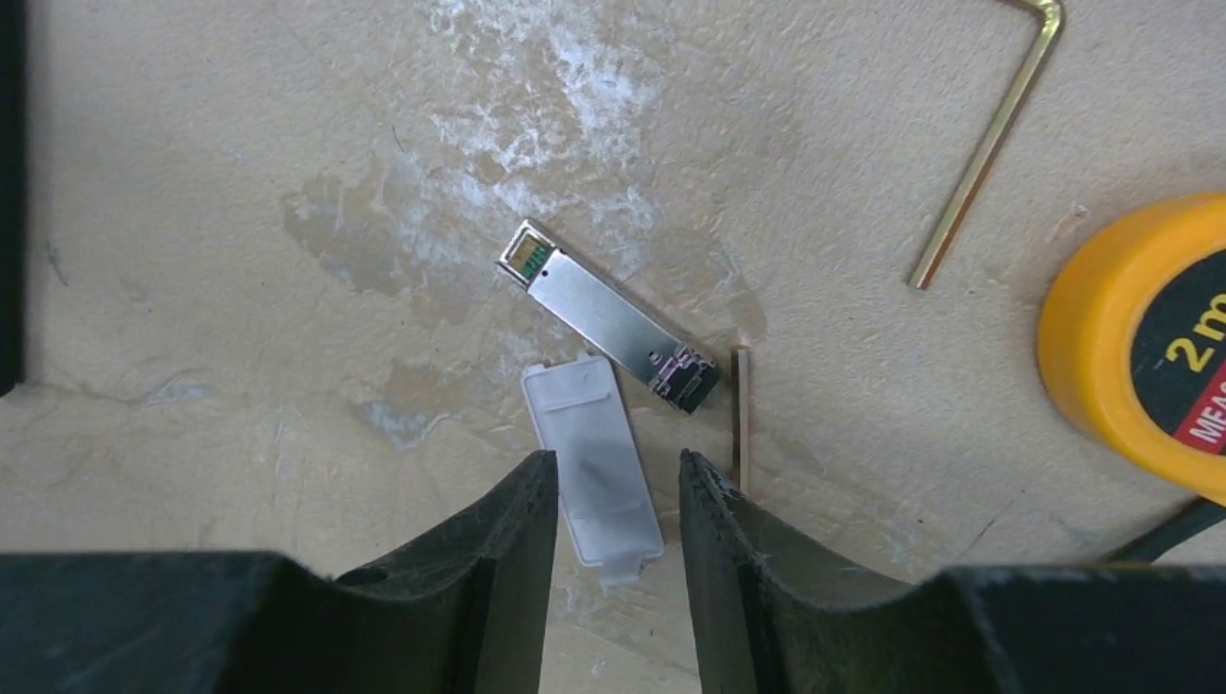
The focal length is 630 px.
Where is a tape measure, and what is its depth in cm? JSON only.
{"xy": [1134, 310], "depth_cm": 11.4}
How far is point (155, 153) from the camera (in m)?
0.17
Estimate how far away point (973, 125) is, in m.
0.13
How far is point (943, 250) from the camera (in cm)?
13.3
